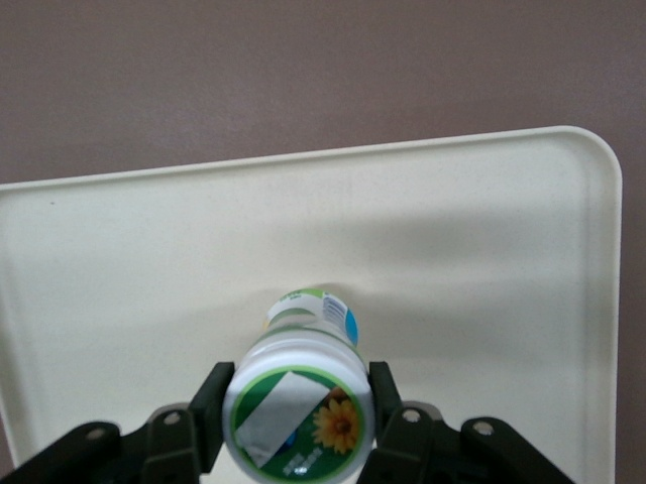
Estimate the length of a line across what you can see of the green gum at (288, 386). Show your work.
Physical size ≈ 4.8 cm
Opposite edges: (227, 386), (369, 386)
Size in pixels = 369 − 227 = 142 px
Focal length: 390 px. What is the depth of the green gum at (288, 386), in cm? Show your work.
Distance from the camera = focal length × physical size ÷ size in pixels = 390 × 4.8 ÷ 142 = 13.2 cm
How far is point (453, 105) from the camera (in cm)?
22.3
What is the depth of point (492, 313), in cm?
24.1
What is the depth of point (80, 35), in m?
0.225
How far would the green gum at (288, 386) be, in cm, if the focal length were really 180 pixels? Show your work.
Distance from the camera = focal length × physical size ÷ size in pixels = 180 × 4.8 ÷ 142 = 6.1 cm
